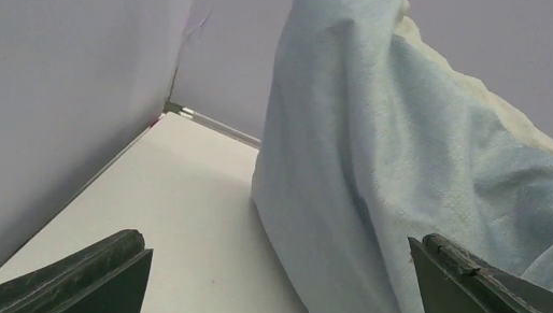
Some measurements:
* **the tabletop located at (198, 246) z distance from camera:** 0.568 m.
